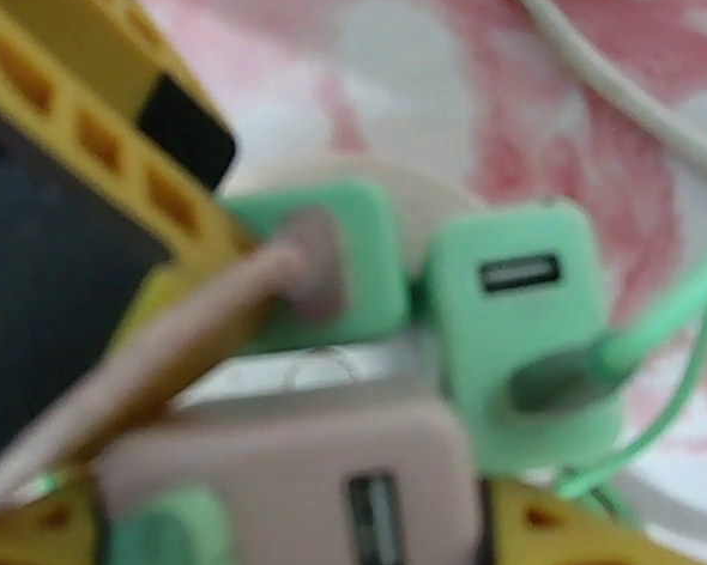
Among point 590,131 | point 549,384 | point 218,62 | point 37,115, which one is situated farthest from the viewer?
point 218,62

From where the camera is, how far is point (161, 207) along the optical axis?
3.67 inches

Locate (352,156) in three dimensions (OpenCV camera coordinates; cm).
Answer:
(0.0, -3.1, 19.8)

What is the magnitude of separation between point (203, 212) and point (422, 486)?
1.67 inches

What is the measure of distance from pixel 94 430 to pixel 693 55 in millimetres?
165

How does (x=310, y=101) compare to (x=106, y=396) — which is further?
(x=310, y=101)

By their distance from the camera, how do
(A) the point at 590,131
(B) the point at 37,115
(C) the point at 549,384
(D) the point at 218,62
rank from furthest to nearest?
1. (D) the point at 218,62
2. (A) the point at 590,131
3. (C) the point at 549,384
4. (B) the point at 37,115

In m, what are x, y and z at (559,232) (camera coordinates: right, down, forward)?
(0.030, -0.007, 0.116)

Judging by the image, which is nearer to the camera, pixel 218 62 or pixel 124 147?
pixel 124 147

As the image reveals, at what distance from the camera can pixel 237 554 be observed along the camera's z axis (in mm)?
80

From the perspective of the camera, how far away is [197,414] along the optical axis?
91 millimetres

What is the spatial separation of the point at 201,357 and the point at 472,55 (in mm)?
129

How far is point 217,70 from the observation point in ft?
0.69

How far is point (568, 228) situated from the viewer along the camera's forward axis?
0.12m

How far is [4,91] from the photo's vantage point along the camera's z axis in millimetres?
69

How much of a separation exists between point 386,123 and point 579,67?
0.165ft

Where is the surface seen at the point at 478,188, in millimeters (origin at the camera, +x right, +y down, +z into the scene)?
(30, -22, 193)

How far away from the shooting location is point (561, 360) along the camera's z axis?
0.333 ft

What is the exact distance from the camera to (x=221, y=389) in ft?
0.54

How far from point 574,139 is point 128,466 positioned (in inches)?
5.60

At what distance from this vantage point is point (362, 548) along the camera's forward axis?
0.263 ft

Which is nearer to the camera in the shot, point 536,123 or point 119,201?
point 119,201
